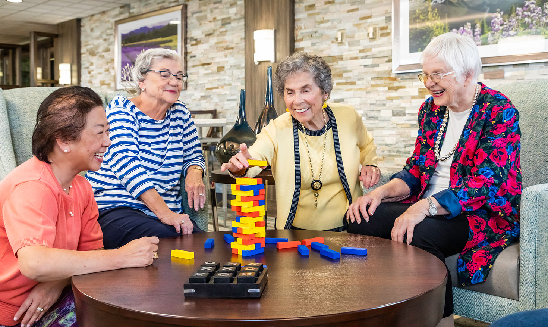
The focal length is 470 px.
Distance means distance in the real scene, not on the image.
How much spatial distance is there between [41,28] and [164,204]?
8.79 meters

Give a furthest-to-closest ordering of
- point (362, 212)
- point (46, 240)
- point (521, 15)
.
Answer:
point (521, 15) → point (362, 212) → point (46, 240)

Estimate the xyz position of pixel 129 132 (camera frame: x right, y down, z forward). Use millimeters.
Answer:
(-644, -138, 2082)

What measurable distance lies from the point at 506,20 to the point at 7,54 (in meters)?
12.4

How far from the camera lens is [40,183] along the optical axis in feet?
4.33

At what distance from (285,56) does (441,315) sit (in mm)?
4275

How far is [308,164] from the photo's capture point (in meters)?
2.11

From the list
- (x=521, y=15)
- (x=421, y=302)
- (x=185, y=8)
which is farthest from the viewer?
(x=185, y=8)

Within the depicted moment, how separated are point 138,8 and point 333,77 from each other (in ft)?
13.1

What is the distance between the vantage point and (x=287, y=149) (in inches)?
83.0

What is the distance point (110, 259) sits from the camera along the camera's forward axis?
1.26 metres

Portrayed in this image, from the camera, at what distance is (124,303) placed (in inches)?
39.2

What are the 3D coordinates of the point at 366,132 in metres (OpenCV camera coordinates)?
(0.46, -0.15, 2.32)

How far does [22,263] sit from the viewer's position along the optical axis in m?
1.20

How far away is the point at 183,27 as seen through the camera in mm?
6477

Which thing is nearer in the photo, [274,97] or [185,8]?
[274,97]

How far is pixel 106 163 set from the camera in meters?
2.11

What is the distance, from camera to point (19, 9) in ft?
25.6

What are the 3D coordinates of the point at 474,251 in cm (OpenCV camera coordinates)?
(75, 33, 177)

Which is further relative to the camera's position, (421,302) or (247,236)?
(247,236)

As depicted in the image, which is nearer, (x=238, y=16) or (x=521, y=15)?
(x=521, y=15)

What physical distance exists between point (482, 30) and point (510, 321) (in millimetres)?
3379

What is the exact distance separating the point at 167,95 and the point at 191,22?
15.1 feet
